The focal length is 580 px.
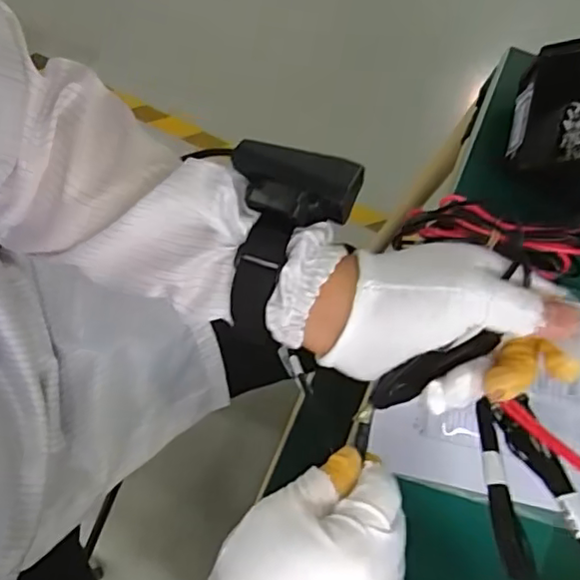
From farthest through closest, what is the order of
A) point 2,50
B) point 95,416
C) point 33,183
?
point 95,416
point 33,183
point 2,50

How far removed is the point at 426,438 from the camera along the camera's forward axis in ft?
1.393

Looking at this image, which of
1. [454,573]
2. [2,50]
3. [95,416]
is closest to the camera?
[2,50]

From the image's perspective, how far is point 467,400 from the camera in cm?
30.6

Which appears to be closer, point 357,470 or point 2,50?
point 2,50

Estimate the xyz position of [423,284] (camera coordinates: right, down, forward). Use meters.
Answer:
(0.063, -0.003, 0.285)

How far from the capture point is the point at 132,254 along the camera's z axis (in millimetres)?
313

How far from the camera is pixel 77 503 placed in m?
0.422

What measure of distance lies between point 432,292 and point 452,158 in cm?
31.9

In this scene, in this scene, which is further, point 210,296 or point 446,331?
point 210,296

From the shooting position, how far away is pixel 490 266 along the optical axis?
0.309 metres

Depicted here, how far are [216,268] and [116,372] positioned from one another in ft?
0.596

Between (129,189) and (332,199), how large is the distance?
11.1 cm

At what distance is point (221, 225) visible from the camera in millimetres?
303

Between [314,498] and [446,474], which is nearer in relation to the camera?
[314,498]

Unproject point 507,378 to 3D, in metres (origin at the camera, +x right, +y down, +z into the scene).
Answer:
(0.105, 0.043, 0.300)

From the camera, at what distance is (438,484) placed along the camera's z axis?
1.361 ft

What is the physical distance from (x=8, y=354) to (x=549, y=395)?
379 mm

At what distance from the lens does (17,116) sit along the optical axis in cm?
28.4

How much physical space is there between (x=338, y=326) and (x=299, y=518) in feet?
0.316

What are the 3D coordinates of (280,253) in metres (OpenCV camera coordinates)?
(-0.006, -0.020, 0.304)

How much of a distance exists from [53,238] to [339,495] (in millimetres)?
213

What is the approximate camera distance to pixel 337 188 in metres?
0.304
